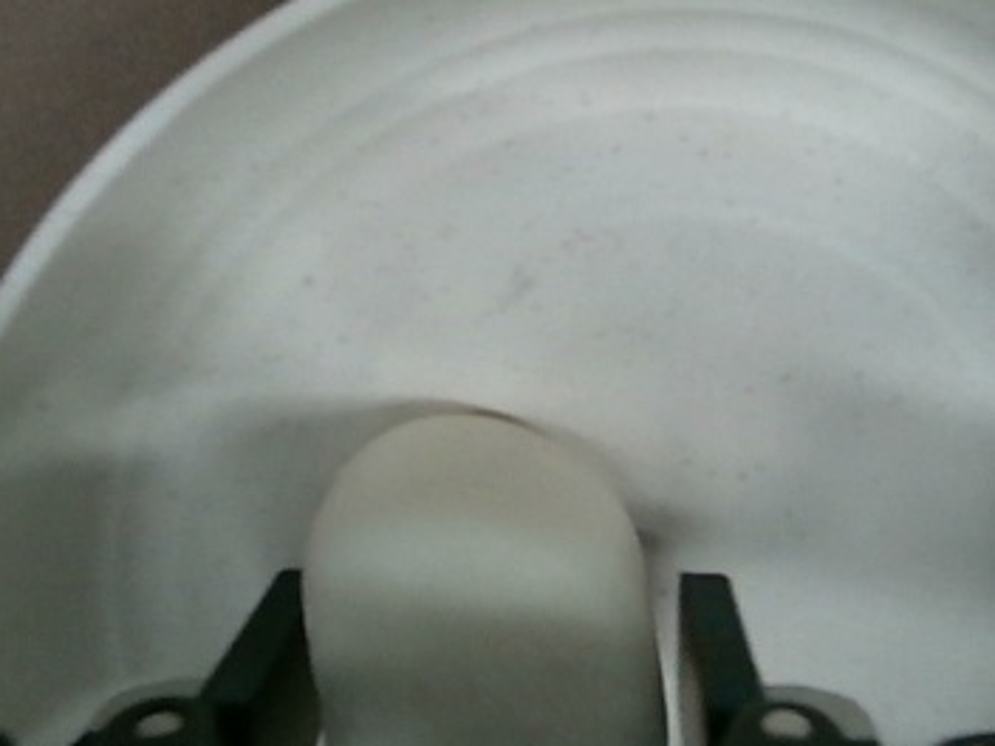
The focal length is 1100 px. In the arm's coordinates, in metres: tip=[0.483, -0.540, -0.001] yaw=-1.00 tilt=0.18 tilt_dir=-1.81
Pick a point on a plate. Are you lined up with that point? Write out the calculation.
Plate: at (945, 317)
Where the gripper would land: (499, 672)
Error right in the picture ≈ 0.066 m
Error up in the picture ≈ 0.051 m
Picture right, in the arm's axes = (cos(yaw), sin(yaw)) = (cos(-1.00), sin(-1.00)) = (0.540, -0.841)
Picture up, in the arm's axes = (-sin(yaw), cos(yaw)) = (0.841, 0.540)
Move = error right × picture right + error up × picture up = 0.066 × (0.540, -0.841) + 0.051 × (0.841, 0.540) = (0.079, -0.028) m
Target = tip + move = (0.483, -0.540) + (0.079, -0.028) = (0.562, -0.568) m
Distance to move = √(0.079² + (-0.028)²) = 0.084 m
Lined up (within 0.02 m)? 0.084 ≥ 0.02, so no
